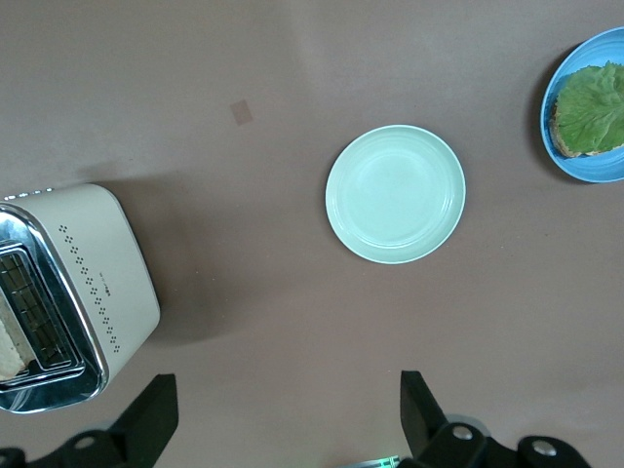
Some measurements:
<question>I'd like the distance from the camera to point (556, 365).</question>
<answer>24.9 inches</answer>
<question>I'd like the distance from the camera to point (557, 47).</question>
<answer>19.8 inches</answer>
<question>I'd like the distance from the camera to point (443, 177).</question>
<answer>21.3 inches</answer>
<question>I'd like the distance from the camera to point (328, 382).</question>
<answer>25.4 inches</answer>
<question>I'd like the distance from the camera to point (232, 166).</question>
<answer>21.6 inches</answer>
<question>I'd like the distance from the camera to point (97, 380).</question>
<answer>17.3 inches</answer>
